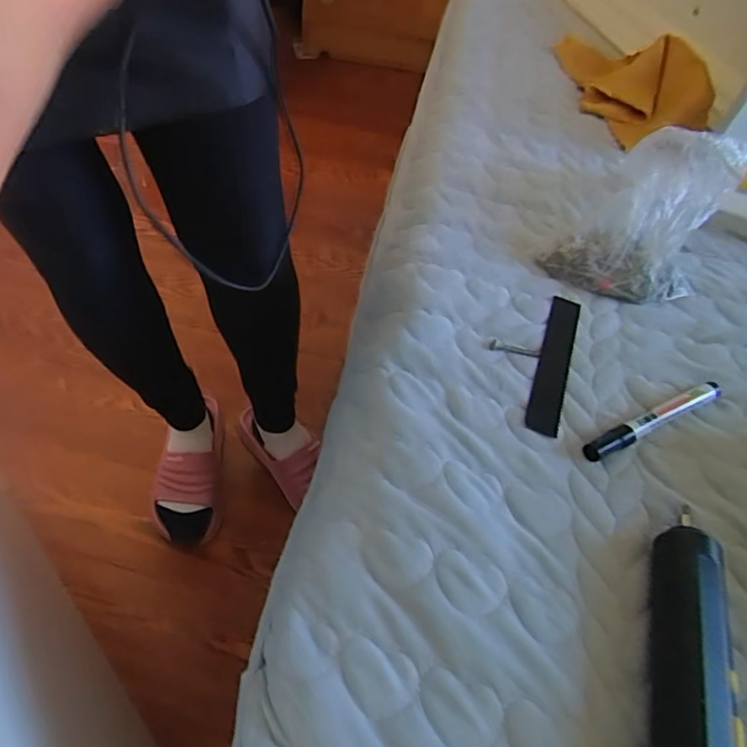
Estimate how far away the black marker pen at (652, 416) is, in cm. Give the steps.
Edges: (584, 455), (718, 386)
Actual size parallel to the image plane ~ 11.2 cm
Size in the image = sqrt((718 - 584)**2 + (455 - 386)**2) = 151 px
Focal length ~ 560 px
Depth = focal length * actual size / size in the image = 560 * 11.2 / 151 = 41.5 cm
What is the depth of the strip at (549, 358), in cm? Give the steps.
Edges: (564, 298), (539, 434)
Actual size parallel to the image plane ~ 11.1 cm
Size in the image = sqrt((564 - 539)**2 + (434 - 298)**2) = 138 px
Depth = focal length * actual size / size in the image = 560 * 11.1 / 138 = 45.0 cm
